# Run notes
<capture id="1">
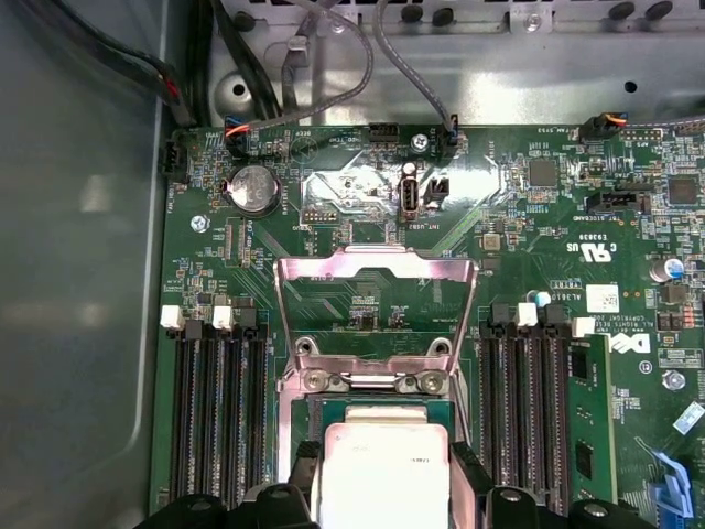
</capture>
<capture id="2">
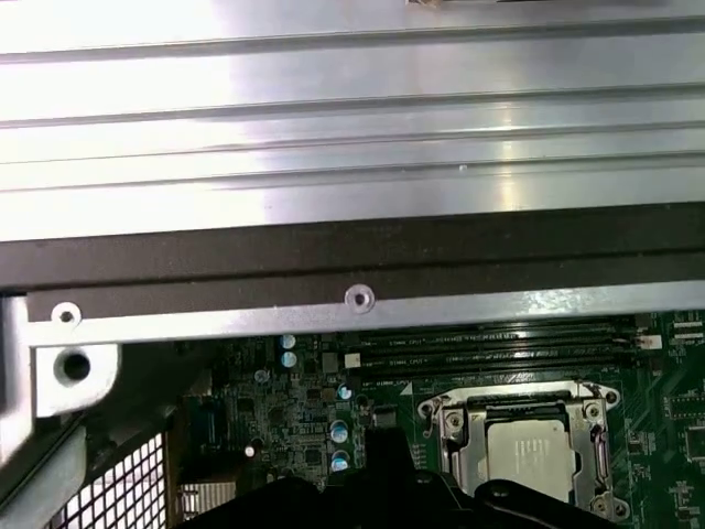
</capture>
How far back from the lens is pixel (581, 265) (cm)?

about 7.4 centimetres

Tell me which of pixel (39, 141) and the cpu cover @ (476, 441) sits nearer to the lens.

the cpu cover @ (476, 441)

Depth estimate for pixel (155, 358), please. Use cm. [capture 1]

about 18.2 centimetres

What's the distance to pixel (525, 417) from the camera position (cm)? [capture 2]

about 21.4 centimetres

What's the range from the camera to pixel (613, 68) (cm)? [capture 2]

about 25.6 centimetres

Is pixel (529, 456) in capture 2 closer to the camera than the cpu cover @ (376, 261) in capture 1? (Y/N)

N

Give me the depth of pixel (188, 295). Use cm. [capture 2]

about 7.3 centimetres

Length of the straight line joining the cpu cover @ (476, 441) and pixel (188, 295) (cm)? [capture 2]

about 18.1 centimetres

